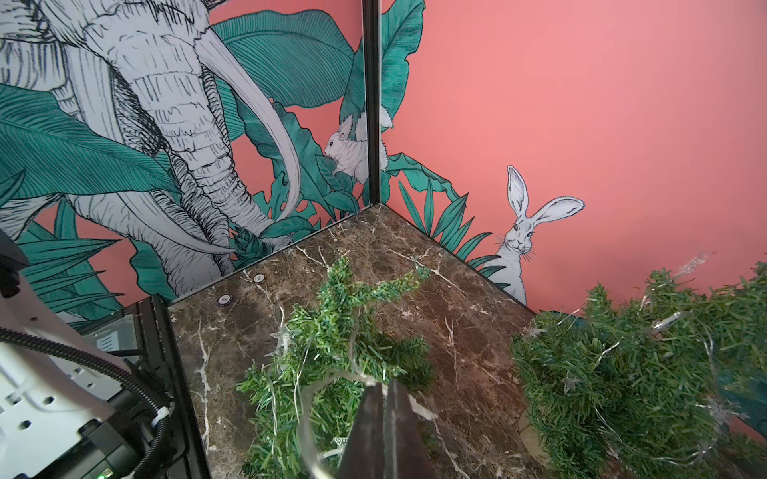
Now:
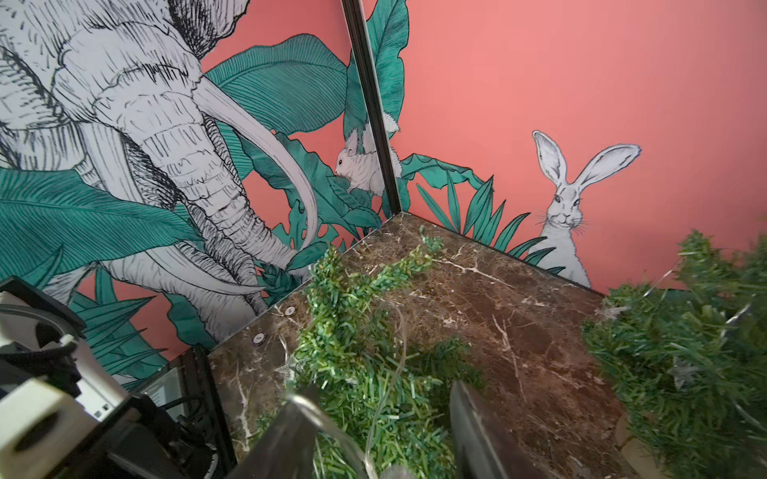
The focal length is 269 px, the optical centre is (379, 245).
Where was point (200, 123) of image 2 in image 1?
[198, 75]
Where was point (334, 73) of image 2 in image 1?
[341, 56]
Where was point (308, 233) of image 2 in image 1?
[287, 206]
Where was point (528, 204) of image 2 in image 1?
[492, 226]
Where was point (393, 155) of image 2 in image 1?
[382, 149]
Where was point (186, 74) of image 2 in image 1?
[191, 22]
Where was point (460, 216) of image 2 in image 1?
[432, 220]
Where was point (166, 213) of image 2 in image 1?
[146, 159]
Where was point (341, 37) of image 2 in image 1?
[354, 23]
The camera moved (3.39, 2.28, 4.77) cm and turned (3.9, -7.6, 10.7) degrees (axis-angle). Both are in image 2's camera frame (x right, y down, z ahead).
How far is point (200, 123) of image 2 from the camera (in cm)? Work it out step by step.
Match in image 1: (198, 75)
Lens distortion: small, but non-square pixels can throw off triangulation
Depth by eye ≈ 56.1 cm
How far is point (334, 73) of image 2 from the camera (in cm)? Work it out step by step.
Match in image 1: (341, 56)
Lens distortion: small, but non-square pixels can throw off triangulation
Depth by eye ≈ 70.7 cm
